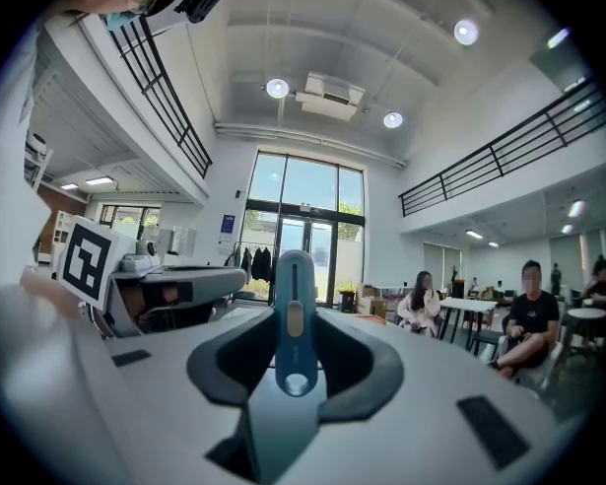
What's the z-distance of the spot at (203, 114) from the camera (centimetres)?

236

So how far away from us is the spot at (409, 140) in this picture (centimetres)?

350

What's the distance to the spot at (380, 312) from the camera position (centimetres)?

297

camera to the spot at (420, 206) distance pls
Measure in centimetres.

344

